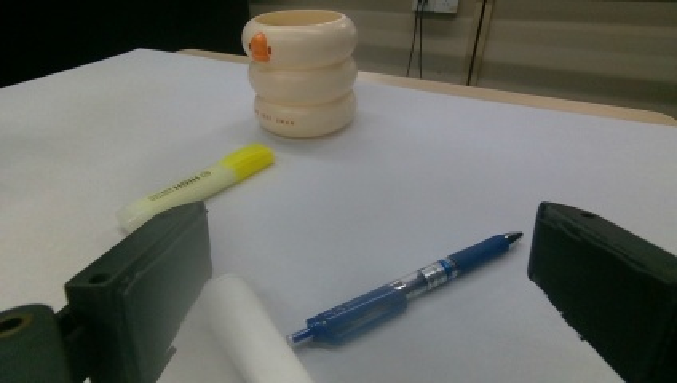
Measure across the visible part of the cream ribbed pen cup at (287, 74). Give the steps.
Actual span ≈ 9.6 cm
Endpoints: (249, 74), (356, 74)
Span in the image = 356 − 249 = 107 px
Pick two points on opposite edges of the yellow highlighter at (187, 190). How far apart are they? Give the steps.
Actual span ≈ 12.1 cm
Endpoints: (121, 224), (270, 149)
Span in the image = √((270 − 121)² + (224 − 149)²) = 167 px
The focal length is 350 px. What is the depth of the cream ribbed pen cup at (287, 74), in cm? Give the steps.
Distance from the camera = focal length × actual span ÷ span in the image = 350 × 9.6 ÷ 107 = 31.4 cm
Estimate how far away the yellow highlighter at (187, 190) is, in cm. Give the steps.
Distance from the camera = focal length × actual span ÷ span in the image = 350 × 12.1 ÷ 167 = 25.4 cm
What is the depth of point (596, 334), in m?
0.072
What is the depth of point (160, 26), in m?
1.104
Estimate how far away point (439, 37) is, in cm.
139.8
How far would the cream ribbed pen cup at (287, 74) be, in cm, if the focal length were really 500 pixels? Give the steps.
Distance from the camera = focal length × actual span ÷ span in the image = 500 × 9.6 ÷ 107 = 44.9 cm
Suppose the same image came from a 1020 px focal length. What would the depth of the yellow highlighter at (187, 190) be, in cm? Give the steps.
Distance from the camera = focal length × actual span ÷ span in the image = 1020 × 12.1 ÷ 167 = 73.9 cm
